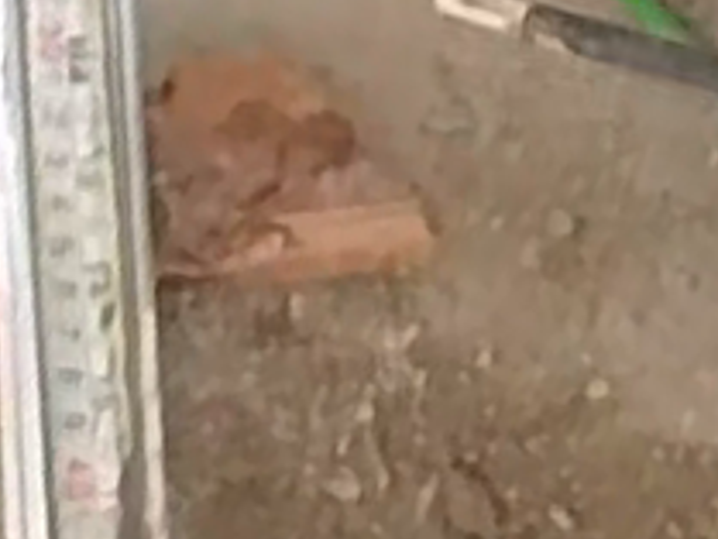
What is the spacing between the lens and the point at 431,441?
1.642ft

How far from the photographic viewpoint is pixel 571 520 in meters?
0.496

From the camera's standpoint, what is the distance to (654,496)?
0.498m

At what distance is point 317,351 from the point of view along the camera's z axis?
1.660ft

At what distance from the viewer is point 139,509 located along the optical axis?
438 millimetres

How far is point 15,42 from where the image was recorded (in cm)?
46.4

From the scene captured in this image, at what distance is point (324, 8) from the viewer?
1.763ft

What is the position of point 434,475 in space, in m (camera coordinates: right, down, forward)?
(0.018, 0.050, 0.498)

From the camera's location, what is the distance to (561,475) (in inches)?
19.65

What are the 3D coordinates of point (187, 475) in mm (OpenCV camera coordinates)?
(-42, 50, 495)

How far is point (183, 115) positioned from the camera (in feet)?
1.571

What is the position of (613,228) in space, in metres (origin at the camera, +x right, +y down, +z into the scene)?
(0.064, -0.010, 0.518)
